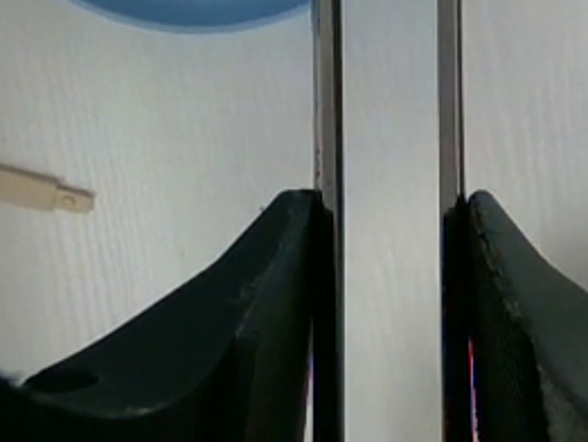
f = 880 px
Estimate the distance between the camera and the spot at pixel column 273, row 312. Answer in inches. A rough figure will do.
=> 4 inches
If I'm looking through this camera, how far away is the spot at pixel column 305, row 170 in inches? A rough figure will do.
=> 14 inches
What depth would a depth sensor at the camera report for the spot at pixel column 68, row 341 in inches? A rough figure will do.
=> 16 inches
Measure the spot at pixel column 68, row 341 to the spot at pixel column 262, row 224, straight line. Answer in inches. A rough figure will do.
=> 11 inches
From the camera, how far is the spot at pixel column 262, row 224 in inches? A rough figure will do.
=> 5 inches
Find the distance between the spot at pixel column 386, row 116 and the spot at pixel column 352, row 427. Answer in inches. A rough figure will do.
=> 5 inches
depth of the spot at pixel column 201, row 260
Answer in inches. A rough figure will do.
=> 15 inches
Guess how far the spot at pixel column 386, row 116 is from the lens. Answer in inches. A rough figure will do.
=> 14 inches
